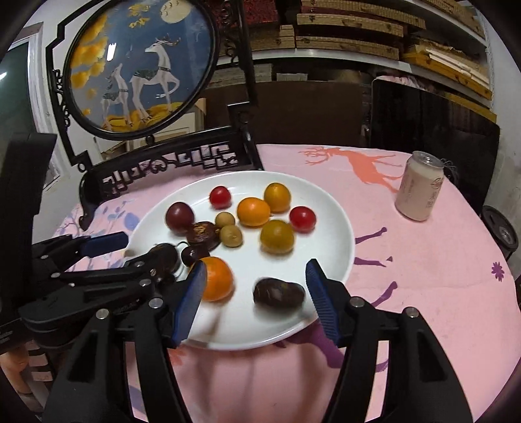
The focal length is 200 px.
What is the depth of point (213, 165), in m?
0.37
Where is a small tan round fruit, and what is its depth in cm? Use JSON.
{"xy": [230, 235], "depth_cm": 21.5}
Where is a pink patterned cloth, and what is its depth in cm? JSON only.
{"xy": [424, 275], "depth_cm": 16.0}
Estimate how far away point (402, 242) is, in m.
0.20
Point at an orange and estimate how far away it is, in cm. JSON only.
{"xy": [254, 212], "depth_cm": 23.3}
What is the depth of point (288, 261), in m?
0.20
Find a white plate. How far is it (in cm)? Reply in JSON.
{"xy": [234, 325], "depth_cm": 15.2}
